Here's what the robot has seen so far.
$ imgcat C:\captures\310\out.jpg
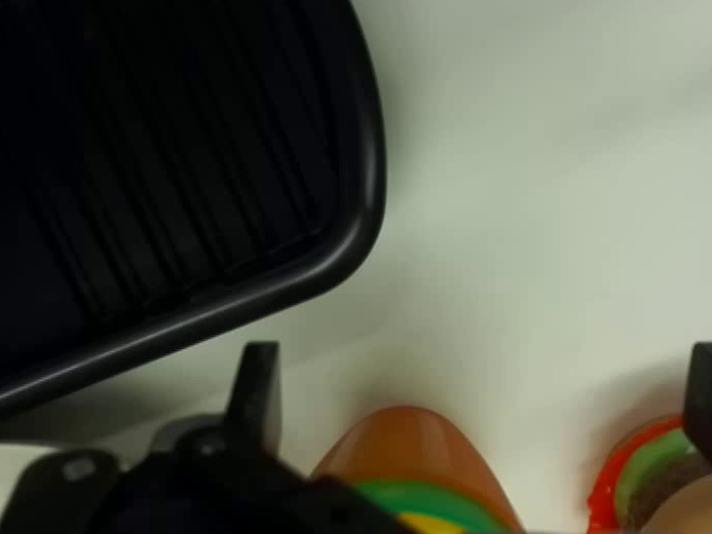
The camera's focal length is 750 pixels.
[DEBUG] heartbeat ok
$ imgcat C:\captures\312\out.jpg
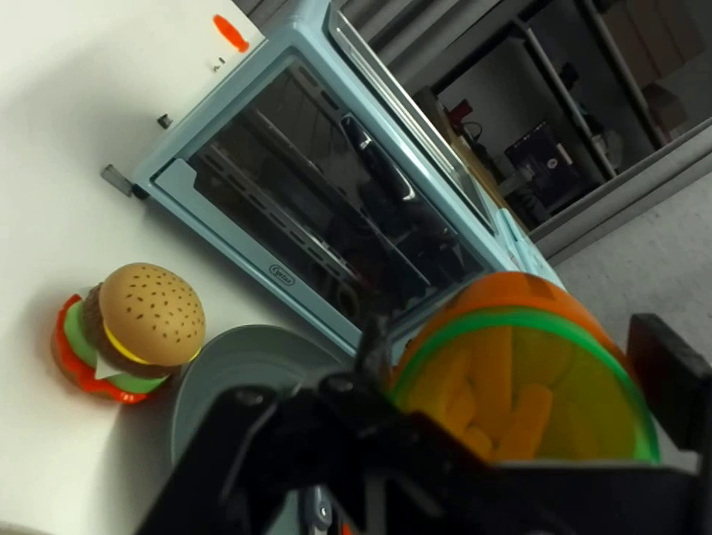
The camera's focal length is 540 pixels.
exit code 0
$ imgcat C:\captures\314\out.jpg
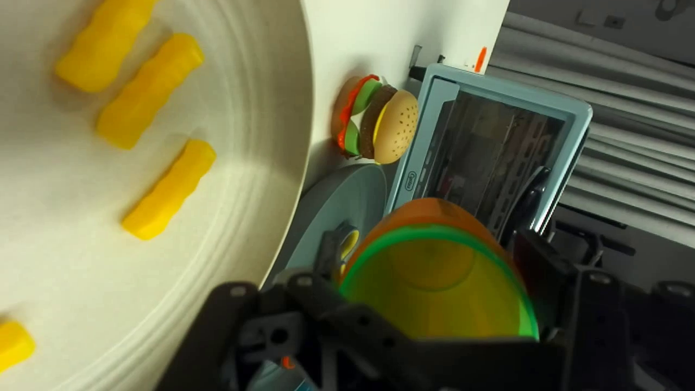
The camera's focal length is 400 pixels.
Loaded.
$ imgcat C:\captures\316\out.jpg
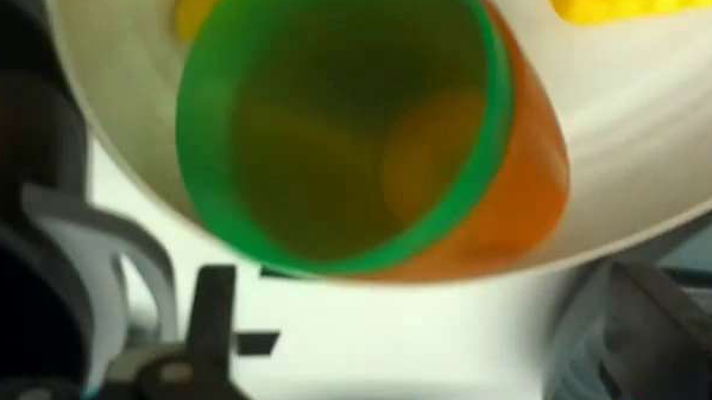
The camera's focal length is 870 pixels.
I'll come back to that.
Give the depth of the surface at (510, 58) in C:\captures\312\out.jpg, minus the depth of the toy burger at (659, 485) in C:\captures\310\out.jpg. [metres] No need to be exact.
2.17 m

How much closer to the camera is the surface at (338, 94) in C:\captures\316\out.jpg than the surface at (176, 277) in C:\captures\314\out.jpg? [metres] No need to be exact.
0.03 m

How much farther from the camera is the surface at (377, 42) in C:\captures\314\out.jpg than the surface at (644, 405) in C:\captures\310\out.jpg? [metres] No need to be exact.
0.09 m

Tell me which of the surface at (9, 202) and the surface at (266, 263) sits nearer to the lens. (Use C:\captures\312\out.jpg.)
The surface at (9, 202)

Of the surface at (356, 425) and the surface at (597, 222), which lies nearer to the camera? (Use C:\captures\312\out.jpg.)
The surface at (356, 425)

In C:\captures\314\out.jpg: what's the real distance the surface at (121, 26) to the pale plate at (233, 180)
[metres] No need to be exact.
About 0.11 m

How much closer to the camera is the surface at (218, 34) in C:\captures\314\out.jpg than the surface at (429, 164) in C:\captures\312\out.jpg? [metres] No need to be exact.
0.26 m

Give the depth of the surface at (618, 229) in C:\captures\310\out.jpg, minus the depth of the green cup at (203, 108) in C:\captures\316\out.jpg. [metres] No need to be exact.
0.06 m

